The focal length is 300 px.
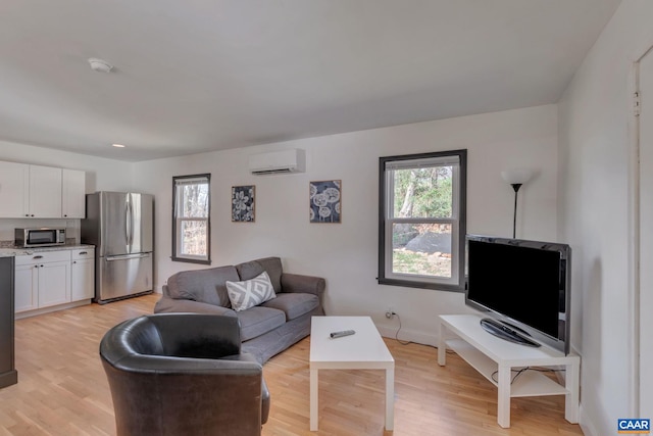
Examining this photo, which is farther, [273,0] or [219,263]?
[219,263]

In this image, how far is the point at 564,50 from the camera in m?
1.84

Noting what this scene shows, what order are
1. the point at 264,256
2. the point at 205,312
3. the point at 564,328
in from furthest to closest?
the point at 264,256 → the point at 205,312 → the point at 564,328

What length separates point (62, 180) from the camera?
14.6ft

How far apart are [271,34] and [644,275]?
212 centimetres

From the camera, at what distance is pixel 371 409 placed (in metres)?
2.09

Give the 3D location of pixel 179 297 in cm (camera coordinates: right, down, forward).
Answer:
(-137, 74, 276)

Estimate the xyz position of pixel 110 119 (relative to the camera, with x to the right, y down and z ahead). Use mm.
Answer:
(-2252, -1022, 3098)

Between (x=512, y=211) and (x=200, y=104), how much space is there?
3070 millimetres

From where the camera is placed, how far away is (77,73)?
2.09m

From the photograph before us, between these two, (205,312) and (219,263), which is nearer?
(205,312)

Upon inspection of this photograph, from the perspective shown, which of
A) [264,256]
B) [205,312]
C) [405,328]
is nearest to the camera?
[205,312]

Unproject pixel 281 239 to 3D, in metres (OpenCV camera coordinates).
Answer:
(-0.62, 0.29, 4.06)

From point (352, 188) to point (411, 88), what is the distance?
1.43m

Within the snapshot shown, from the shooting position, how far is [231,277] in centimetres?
321

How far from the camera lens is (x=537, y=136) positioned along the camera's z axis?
2.71 meters

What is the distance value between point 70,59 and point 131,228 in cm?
353

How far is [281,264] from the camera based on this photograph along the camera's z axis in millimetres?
3928

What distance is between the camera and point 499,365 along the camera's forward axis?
1938 mm

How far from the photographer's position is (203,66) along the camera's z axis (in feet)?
6.63

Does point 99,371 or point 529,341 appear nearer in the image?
point 529,341

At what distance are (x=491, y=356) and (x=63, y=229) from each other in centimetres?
572

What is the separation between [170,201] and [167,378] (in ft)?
14.4
